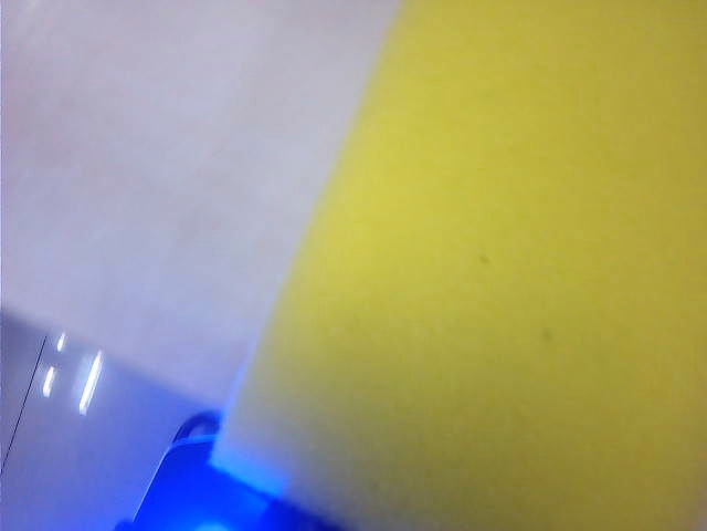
From where this photo was taken, how far away is pixel (625, 87), in mm? Tell me briefly.
Answer: I'd estimate 93 mm.
does pixel (637, 427) exceed 40 mm in distance from the camera
(Y/N)
Answer: Y.
Is the camera more than 50 mm away from pixel (148, 356)? (Y/N)
Answer: Y.
Under 140 mm from the camera, pixel (595, 128)? (Y/N)
Answer: Y.
How far into the scene is pixel (139, 210), counting from the camera, in mm? Tell me briefly.
Answer: Looks like 113 mm.
